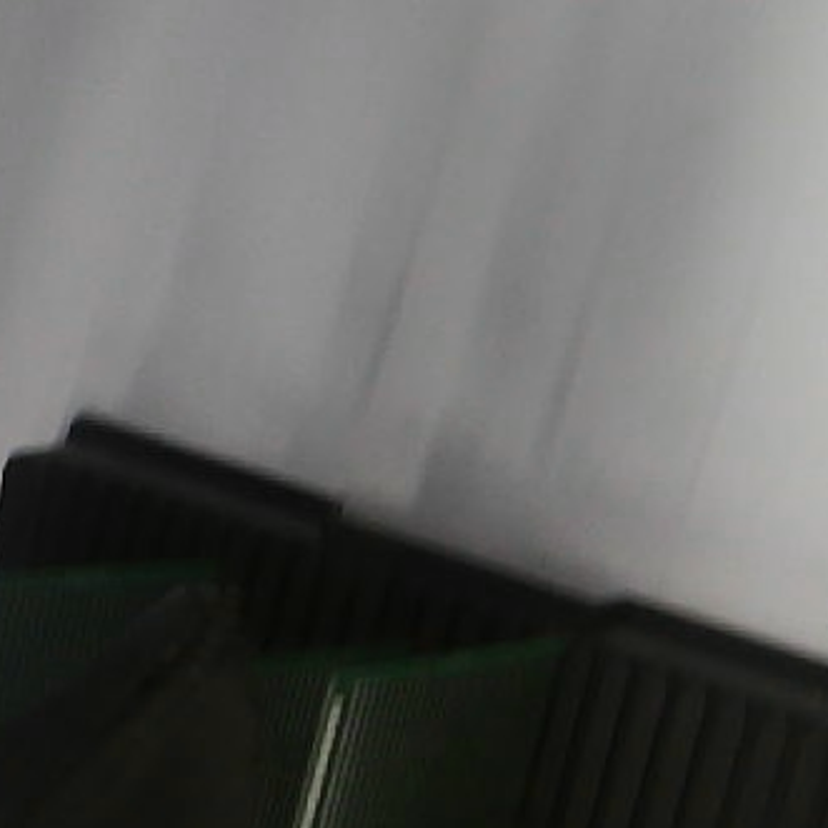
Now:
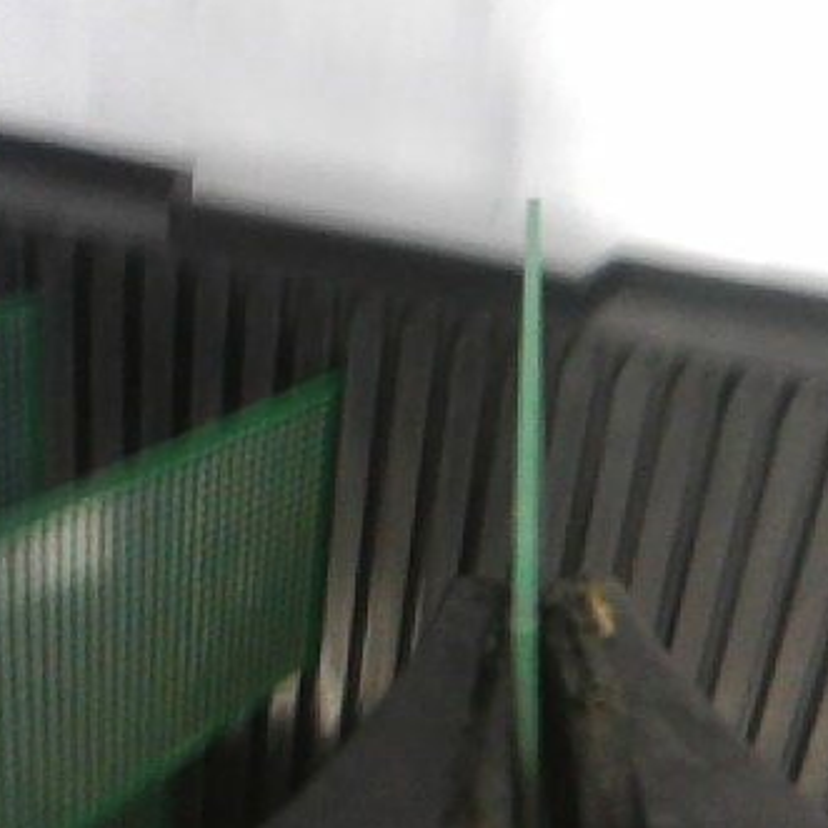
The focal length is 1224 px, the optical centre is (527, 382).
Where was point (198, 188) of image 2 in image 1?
[345, 515]
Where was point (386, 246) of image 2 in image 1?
[462, 567]
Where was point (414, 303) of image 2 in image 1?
[472, 603]
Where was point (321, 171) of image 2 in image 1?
[428, 516]
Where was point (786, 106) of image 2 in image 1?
[750, 512]
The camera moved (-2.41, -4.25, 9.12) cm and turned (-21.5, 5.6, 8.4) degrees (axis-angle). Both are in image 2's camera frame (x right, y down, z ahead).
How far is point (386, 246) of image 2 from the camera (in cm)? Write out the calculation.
In image 1: (462, 567)
Lens distortion: small
With the camera's turn undone = (462, 567) rotated by (21.5, -5.6, -8.4) degrees = (332, 119)
Disparity in y = 119 - 246 = -127 px
Pixels from centre = 119 - 382 = -263 px
Depth = (focal length * move down - pixels from centre * move ahead) / disparity = (1224 * (-4.25) - (-263) * 9.12) / (-127) = (-5202 - (-2398.56)) / (-127) = -2803.44 / (-127) = 22.1 cm
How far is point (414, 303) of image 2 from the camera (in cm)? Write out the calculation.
In image 1: (472, 603)
Lens distortion: small
With the camera's turn undone = (472, 603) rotated by (21.5, -5.6, -8.4) degrees = (349, 154)
Disparity in y = 154 - 303 = -149 px
Pixels from centre = 154 - 382 = -228 px
Depth = (focal length * move down - pixels from centre * move ahead) / disparity = (1224 * (-4.25) - (-228) * 9.12) / (-149) = (-5202 - (-2079.36)) / (-149) = -3122.64 / (-149) = 21.0 cm
